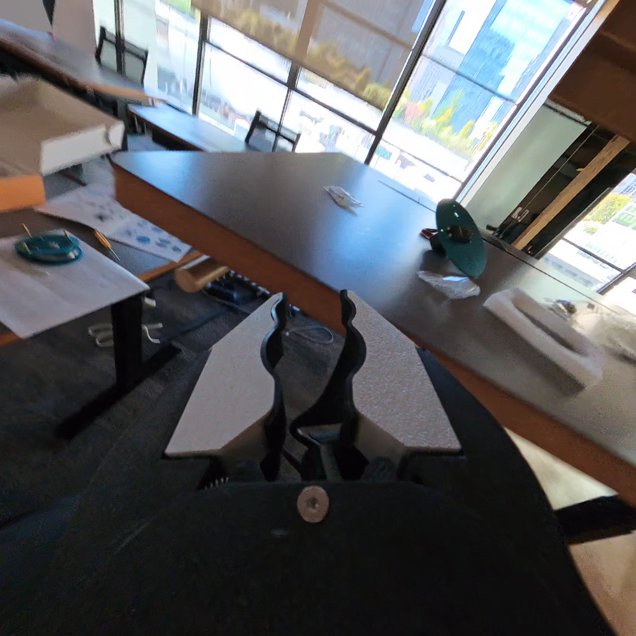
**Question:** Which is further into the scene, the dark desk at x=275, y=206 or the spot at pixel x=347, y=31?
**Answer:** The spot at pixel x=347, y=31

**Question:** Estimate depth: the green disc at x=461, y=237. Measure in metres.
**Answer:** About 0.39 metres

**Question:** Quick one: depth of the spot at pixel x=481, y=60? Measure in metres.
**Answer:** About 2.65 metres

**Question:** What's the distance from my viewpoint to the blue assembly at x=48, y=247? Measure in metres.
**Answer:** About 0.66 metres

